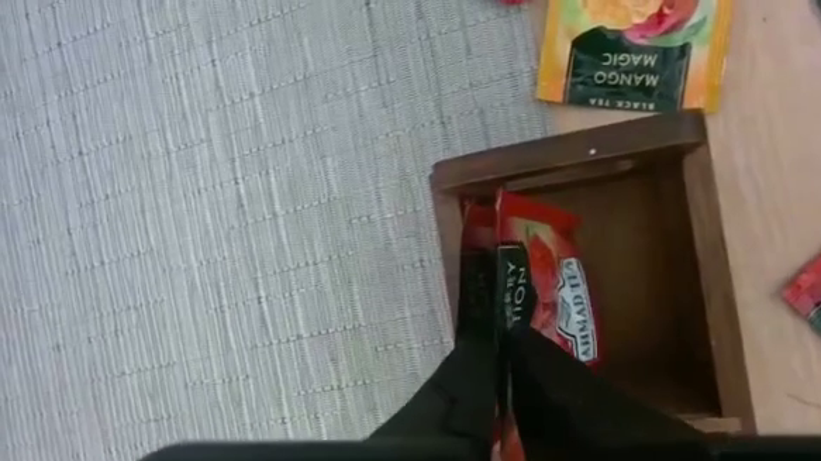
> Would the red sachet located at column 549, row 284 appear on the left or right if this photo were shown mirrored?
Left.
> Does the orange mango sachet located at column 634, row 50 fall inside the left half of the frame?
No.
